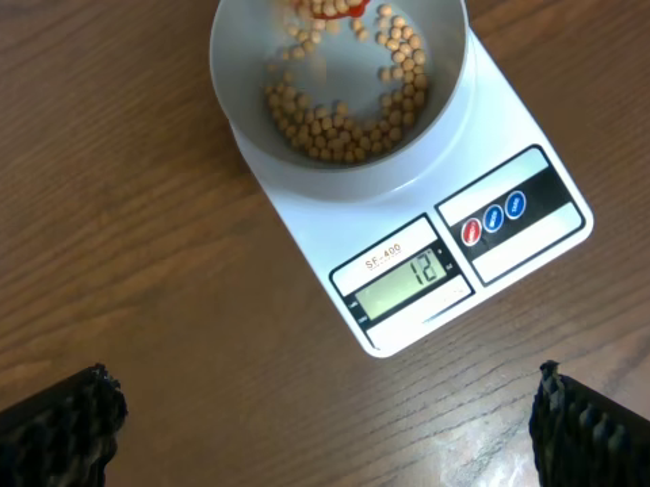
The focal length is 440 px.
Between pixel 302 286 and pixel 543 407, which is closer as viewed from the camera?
pixel 543 407

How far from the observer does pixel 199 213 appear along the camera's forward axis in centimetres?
29.5

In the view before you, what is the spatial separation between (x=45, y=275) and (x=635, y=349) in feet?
1.265

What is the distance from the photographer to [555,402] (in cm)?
9.0

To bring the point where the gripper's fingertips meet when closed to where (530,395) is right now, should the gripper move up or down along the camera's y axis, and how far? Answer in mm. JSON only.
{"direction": "down", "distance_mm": 57}

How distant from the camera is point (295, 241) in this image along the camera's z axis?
0.935ft

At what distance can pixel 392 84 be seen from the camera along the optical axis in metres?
0.236

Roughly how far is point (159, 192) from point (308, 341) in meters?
0.142

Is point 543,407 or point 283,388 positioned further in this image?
point 283,388

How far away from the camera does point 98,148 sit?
0.309 meters

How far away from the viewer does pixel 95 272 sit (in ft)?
1.002

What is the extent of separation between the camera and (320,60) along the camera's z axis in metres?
0.241

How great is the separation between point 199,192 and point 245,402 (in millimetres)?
142

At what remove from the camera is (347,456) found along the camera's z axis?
27.5cm

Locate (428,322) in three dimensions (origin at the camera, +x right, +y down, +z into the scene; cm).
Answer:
(6.0, 4.6, 25.6)

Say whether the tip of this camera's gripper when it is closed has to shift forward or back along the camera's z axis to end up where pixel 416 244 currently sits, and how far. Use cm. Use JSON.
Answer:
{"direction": "forward", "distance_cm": 15.9}

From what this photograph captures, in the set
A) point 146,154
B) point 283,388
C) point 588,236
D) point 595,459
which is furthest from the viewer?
point 146,154

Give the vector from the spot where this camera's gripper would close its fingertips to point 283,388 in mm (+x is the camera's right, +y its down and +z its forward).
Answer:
(-26, 60, 188)

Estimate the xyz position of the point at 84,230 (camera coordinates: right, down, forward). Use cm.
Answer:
(-16.8, -0.9, 30.8)

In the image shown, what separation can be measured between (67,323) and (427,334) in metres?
0.246

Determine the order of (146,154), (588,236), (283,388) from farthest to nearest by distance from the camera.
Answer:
(146,154)
(283,388)
(588,236)

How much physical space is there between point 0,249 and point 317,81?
10.25 inches

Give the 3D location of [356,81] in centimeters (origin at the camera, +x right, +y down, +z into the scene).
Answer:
(1.7, -8.8, 23.9)

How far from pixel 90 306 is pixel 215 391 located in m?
0.107

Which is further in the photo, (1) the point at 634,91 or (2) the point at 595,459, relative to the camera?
(1) the point at 634,91

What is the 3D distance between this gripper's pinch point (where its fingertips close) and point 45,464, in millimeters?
53

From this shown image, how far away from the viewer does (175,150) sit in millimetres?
300
